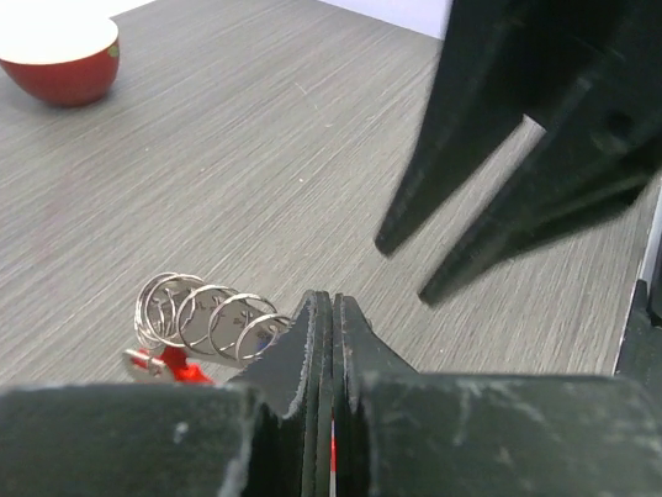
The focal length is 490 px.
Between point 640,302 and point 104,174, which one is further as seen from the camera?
point 104,174

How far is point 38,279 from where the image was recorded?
0.35 m

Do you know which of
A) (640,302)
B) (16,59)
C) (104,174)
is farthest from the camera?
(16,59)

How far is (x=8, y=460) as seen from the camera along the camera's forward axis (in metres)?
0.03

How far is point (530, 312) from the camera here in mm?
354

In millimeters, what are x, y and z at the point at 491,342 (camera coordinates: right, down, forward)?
(112, 65, 334)

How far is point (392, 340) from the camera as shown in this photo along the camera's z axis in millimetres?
332

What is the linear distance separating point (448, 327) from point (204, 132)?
31.0 centimetres

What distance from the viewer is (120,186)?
0.43m

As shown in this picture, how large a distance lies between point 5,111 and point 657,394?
24.56 inches

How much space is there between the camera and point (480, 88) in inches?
5.40

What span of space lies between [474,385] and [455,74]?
12.4cm

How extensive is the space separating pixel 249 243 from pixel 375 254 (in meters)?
0.10

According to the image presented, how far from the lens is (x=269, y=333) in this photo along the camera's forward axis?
15.0cm

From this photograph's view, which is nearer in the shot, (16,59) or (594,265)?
(594,265)

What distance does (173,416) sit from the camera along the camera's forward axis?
3.3cm

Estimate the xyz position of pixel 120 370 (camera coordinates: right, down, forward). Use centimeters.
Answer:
(-13.2, 7.7, 30.6)

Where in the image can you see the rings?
(207,313)
